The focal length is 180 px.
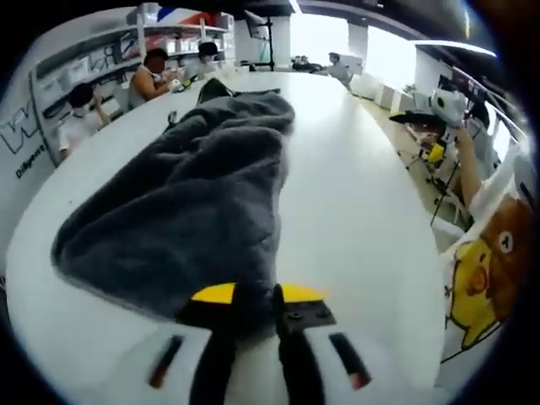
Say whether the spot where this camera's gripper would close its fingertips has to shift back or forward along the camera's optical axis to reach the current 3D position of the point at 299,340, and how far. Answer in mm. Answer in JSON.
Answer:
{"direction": "back", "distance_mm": 69}

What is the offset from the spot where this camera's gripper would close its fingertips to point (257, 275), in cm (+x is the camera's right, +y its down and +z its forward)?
(-0.4, 0.5, 0.2)

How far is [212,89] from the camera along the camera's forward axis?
43.8cm

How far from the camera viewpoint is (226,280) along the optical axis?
12.5 cm

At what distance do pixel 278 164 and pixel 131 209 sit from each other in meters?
0.187

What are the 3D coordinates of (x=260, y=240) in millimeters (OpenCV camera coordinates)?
(-6, 32, 147)

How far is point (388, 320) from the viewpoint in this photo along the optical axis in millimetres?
104

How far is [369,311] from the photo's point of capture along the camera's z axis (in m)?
0.114

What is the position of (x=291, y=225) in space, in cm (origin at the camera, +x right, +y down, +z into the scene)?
(2.6, 2.4, 18.3)

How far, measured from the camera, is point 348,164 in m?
0.265

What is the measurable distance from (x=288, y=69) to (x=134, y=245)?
365.1 centimetres

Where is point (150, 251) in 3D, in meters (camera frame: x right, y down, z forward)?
(-0.113, 0.048, 0.141)

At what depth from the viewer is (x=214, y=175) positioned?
204 millimetres

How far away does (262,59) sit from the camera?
5.606 feet

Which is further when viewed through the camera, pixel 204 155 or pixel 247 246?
pixel 204 155

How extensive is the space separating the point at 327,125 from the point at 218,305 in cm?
42.7

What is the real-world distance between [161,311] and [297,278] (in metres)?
0.123

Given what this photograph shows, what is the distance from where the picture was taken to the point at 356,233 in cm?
17.3

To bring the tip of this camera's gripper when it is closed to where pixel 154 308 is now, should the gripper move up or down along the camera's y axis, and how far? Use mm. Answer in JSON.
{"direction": "down", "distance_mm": 40}

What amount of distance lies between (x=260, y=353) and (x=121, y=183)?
241 mm

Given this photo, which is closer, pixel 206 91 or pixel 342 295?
pixel 342 295

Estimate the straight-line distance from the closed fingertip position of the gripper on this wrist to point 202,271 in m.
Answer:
0.052

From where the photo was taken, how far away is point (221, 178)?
0.644 feet

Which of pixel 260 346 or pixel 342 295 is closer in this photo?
pixel 260 346

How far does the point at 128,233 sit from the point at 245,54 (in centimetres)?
566.6

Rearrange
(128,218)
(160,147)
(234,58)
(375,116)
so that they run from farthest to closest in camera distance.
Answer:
1. (234,58)
2. (375,116)
3. (160,147)
4. (128,218)

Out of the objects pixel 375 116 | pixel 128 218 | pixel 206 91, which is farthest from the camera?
pixel 375 116
